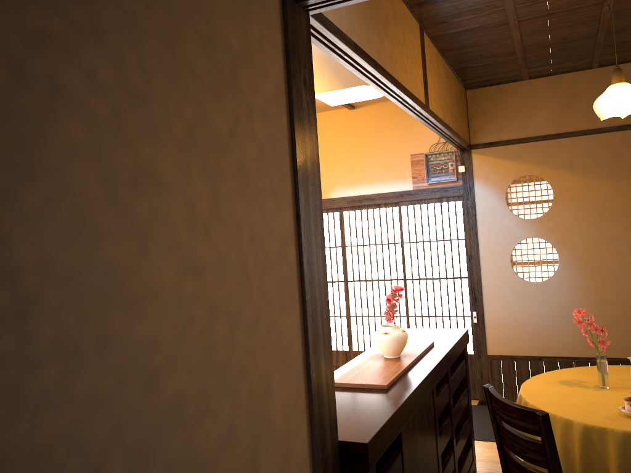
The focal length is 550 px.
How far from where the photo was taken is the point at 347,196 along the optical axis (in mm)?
5890

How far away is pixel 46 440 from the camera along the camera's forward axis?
0.85 m

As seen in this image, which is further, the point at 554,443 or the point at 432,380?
the point at 432,380

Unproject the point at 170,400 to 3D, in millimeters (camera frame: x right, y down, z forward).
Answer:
(-298, 368, 1120)

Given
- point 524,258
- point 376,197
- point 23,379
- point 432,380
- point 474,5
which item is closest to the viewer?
point 23,379

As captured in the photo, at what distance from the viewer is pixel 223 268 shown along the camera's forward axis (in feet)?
4.36

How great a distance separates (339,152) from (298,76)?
13.7ft

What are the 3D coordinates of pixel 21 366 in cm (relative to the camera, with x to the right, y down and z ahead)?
(-44, 22, 82)

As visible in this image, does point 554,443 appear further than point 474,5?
No

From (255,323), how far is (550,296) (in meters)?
4.33

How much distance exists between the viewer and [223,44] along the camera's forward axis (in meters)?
1.41

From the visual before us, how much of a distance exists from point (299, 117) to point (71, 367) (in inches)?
43.2

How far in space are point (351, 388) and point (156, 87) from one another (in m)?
1.76

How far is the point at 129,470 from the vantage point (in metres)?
1.00

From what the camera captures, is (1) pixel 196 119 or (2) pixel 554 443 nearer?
(1) pixel 196 119

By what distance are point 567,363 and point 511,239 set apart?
1230 mm

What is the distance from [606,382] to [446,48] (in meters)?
2.56

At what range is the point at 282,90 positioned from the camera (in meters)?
1.70

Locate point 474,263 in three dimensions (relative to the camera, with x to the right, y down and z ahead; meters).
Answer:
(1.55, 0.42, 5.33)

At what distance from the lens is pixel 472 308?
17.5 ft

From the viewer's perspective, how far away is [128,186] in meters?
1.06

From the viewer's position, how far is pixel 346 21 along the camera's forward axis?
2.28 m

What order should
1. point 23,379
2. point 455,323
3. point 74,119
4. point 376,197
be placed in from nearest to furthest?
point 23,379 → point 74,119 → point 376,197 → point 455,323
